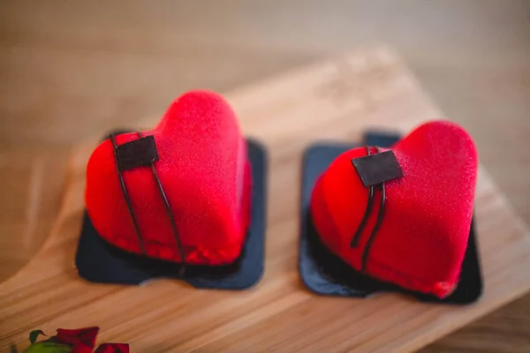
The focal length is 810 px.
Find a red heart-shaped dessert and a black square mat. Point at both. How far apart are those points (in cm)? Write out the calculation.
Red heart-shaped dessert: at (406, 211), depth ≈ 36.1 cm
Black square mat: at (199, 276), depth ≈ 39.0 cm
Offset across the image ≈ 10.0 cm
Depth offset = 39.0 − 36.1 = 2.9 cm
Distance = √(offset across the image² + depth offset²) = √(10.0² + 2.9²) = 10.4 cm
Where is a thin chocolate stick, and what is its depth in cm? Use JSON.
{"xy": [126, 195], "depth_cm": 36.3}
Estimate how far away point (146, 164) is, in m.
0.362
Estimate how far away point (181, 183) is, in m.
0.363
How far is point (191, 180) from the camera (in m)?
0.364
